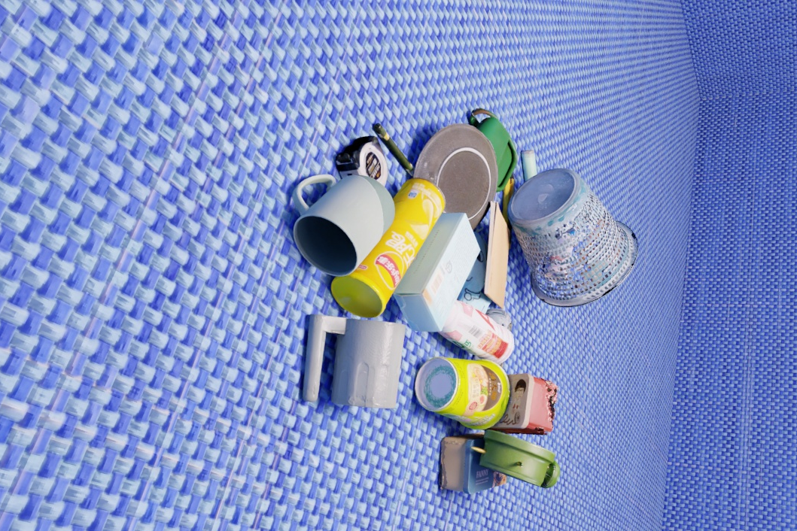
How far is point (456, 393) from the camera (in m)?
0.99
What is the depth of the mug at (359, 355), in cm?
83.4
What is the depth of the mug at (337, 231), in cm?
80.6
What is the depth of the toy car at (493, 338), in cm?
120.2
